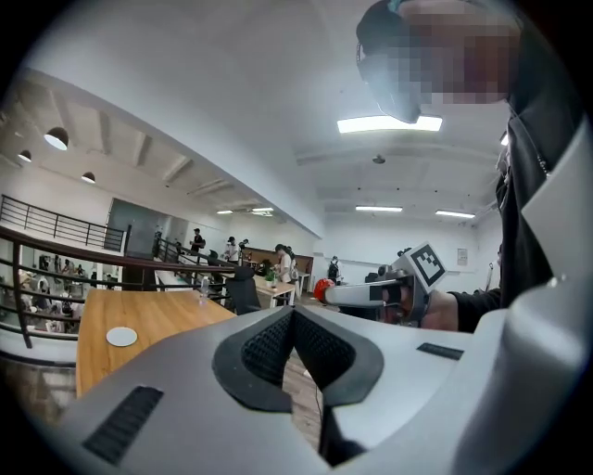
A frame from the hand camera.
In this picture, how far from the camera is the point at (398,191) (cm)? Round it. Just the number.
294

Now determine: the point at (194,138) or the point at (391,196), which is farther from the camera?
point at (391,196)

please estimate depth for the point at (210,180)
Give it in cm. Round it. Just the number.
418

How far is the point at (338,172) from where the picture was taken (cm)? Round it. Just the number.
290

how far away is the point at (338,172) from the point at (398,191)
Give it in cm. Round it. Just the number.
165

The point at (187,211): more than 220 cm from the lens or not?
yes

